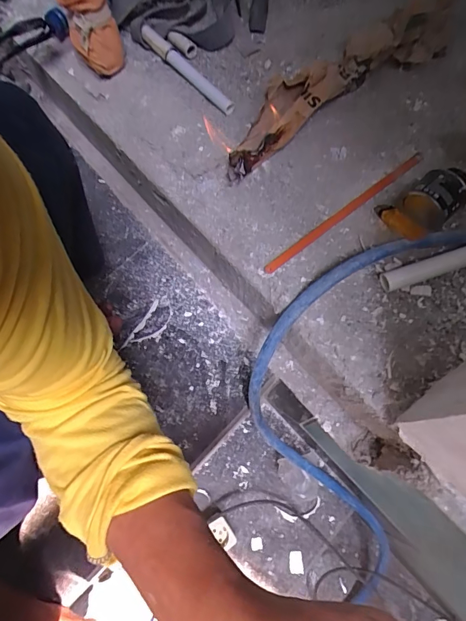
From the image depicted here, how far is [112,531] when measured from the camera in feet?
0.846

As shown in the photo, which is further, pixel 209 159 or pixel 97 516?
pixel 209 159

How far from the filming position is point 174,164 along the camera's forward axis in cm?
59.6

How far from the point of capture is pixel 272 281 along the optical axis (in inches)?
20.80

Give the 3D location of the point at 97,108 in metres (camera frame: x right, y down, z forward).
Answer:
(-0.223, -0.332, 0.642)

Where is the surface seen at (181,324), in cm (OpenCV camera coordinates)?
(-8.7, 2.3, 65.6)

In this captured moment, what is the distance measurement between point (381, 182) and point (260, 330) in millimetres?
290

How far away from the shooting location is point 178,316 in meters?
0.660

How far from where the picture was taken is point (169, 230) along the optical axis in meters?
0.705

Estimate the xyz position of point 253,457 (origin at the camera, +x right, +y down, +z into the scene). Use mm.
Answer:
(41, 292, 775)

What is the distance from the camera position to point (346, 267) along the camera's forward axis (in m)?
0.489

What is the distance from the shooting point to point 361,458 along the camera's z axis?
56.5 cm

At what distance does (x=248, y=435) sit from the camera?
788mm

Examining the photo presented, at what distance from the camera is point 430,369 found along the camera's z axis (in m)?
0.479

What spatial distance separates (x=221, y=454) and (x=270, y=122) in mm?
604

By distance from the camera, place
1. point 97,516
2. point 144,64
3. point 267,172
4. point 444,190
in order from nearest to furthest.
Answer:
point 97,516 < point 444,190 < point 267,172 < point 144,64

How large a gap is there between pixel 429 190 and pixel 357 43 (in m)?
0.281

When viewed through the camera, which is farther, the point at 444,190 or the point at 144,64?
the point at 144,64

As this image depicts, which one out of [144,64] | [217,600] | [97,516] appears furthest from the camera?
[144,64]

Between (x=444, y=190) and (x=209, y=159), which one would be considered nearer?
(x=444, y=190)

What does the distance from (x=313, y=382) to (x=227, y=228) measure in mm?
274

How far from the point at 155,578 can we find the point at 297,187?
493mm

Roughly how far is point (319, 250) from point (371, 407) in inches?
8.66
